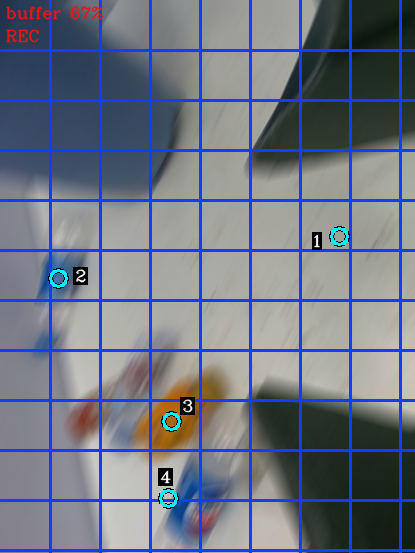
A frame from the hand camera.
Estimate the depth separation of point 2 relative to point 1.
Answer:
approx. 24.3 centimeters
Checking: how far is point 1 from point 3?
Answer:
approx. 28.5 centimeters
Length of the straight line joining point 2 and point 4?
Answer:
approx. 37.4 centimeters
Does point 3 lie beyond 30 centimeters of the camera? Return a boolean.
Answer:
true
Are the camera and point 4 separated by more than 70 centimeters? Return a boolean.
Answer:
false
